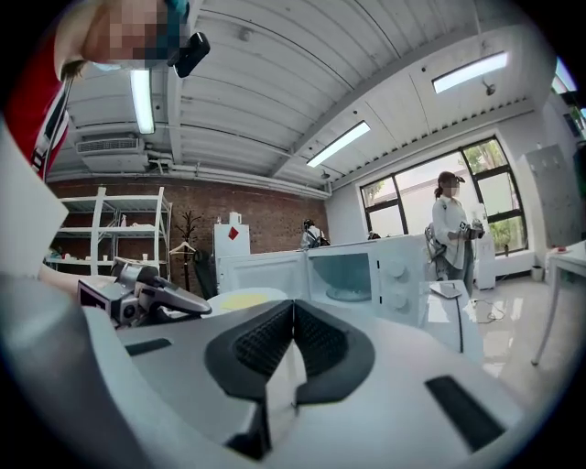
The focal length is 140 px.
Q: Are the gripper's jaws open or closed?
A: The jaws look closed, with their tips meeting.
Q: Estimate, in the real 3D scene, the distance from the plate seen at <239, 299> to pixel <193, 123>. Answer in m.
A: roughly 2.3 m
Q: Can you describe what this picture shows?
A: A wide-angle view over a gripper's dark jaws shows an open white microwave in a bright room with a brick wall, white shelves, large windows and a few people.
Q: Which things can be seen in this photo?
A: A gripper, an open microwave, white shelves, a coat stand, a white cabinet, windows, ceiling lights and several people are in view.
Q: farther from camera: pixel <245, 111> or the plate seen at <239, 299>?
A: pixel <245, 111>
